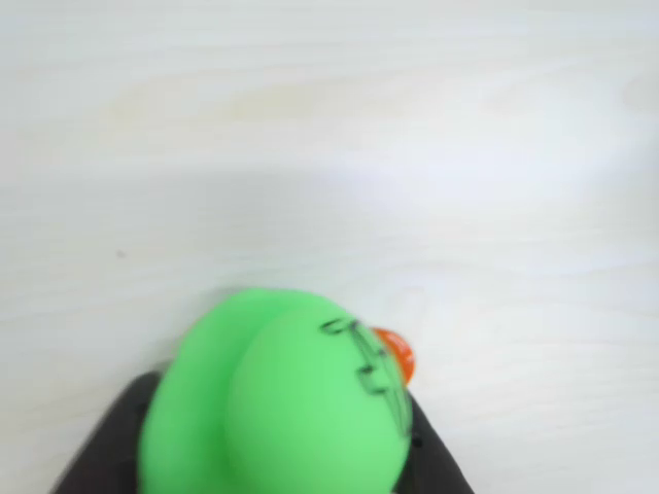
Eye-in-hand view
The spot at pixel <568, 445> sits 0.11 meters from the camera.
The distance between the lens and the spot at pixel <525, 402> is 0.11 meters.
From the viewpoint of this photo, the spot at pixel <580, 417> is 0.11 meters away.
